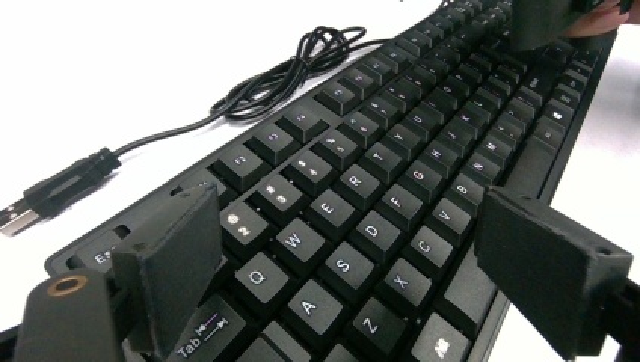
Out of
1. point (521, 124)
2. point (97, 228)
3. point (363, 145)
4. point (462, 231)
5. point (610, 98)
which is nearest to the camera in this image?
point (97, 228)

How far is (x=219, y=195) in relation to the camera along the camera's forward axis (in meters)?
0.12

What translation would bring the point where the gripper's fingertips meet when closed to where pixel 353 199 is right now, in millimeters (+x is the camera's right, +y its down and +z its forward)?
(5, 0, 24)

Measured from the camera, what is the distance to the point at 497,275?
8.3 centimetres

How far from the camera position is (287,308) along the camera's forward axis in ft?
0.34

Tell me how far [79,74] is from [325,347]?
7.75 inches

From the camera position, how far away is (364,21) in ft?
0.89

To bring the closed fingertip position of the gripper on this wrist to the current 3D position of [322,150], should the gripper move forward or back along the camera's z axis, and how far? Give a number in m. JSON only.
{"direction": "forward", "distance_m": 0.035}

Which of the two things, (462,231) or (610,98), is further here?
(610,98)

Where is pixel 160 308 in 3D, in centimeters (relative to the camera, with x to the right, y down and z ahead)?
(-3.0, 2.4, 6.2)

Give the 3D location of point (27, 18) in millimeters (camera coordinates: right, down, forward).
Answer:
(-188, -105, 210)

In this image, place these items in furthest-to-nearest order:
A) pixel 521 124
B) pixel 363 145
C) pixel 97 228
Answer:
pixel 521 124
pixel 363 145
pixel 97 228

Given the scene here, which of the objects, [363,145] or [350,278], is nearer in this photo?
[350,278]

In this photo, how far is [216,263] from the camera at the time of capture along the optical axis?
8.9 centimetres

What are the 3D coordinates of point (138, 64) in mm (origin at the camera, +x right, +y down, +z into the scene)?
(-111, -71, 198)

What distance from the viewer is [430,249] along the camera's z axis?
126mm

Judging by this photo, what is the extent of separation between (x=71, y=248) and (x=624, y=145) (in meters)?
0.31

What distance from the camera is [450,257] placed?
12.7cm

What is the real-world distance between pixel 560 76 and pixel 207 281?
269 millimetres

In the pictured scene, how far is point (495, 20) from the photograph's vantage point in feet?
0.86

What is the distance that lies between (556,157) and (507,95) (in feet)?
0.16

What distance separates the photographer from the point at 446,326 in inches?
4.31

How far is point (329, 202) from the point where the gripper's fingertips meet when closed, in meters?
0.02

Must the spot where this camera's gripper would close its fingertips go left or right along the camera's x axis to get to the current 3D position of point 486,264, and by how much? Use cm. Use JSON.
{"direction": "right", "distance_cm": 3.4}

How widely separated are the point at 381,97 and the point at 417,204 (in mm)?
70

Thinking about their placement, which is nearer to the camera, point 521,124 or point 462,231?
point 462,231

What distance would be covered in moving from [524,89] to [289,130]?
0.16 metres
